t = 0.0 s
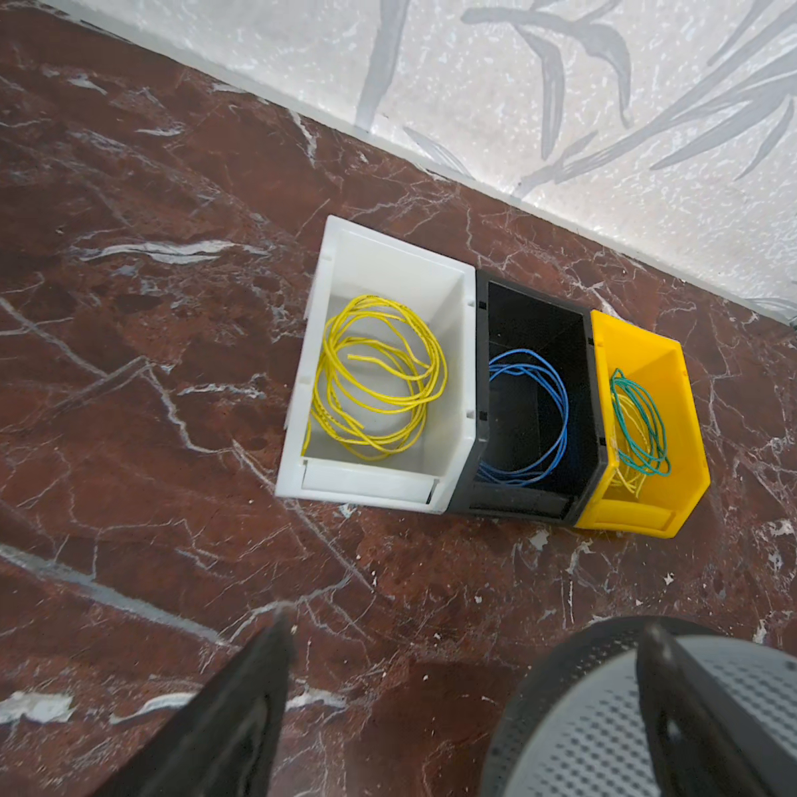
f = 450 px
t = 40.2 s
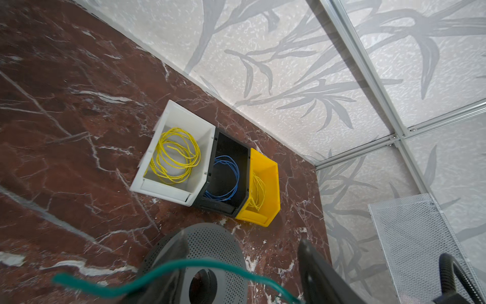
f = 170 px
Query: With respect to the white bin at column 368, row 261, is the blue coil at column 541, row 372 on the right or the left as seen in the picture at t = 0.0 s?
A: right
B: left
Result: A
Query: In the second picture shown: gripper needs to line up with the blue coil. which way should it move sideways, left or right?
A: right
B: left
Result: B
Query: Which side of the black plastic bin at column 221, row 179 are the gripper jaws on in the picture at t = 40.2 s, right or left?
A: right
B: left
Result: A
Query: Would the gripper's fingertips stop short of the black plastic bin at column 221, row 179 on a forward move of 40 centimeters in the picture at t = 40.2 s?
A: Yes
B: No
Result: B
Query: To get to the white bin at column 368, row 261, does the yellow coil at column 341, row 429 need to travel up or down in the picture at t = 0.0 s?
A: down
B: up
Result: B
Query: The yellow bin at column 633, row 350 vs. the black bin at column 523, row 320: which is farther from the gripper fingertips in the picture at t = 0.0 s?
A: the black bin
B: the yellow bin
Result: B
